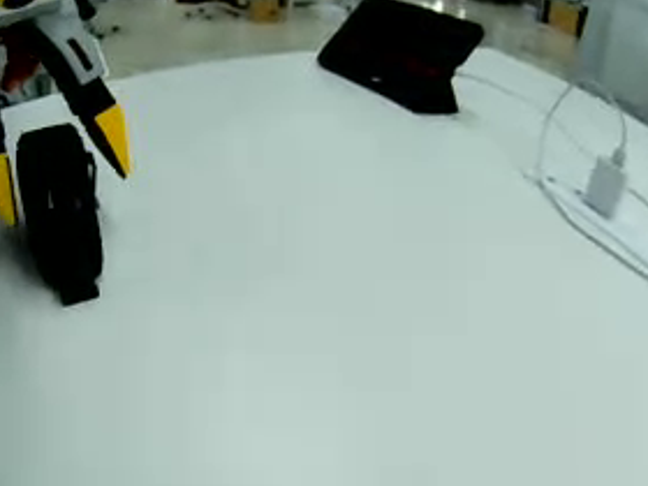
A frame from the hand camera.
- The tape measure at 61,216 to the spot at pixel 302,292, how far? Give it in inches. Format: JSON
- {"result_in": 5.9}
- the spot at pixel 561,177 or the tape measure at 61,216 nearer to camera
Format: JSON
- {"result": "tape measure at 61,216"}
- What's the depth to the spot at pixel 526,151? Give it in inches. Format: JSON
- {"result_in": 20.5}
- So how far away from us is the spot at pixel 292,376 in this picture? Give it in inches. Format: JSON
- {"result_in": 9.5}
- which one is more distant the spot at pixel 359,160 or the spot at pixel 258,376
Format: JSON
- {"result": "spot at pixel 359,160"}
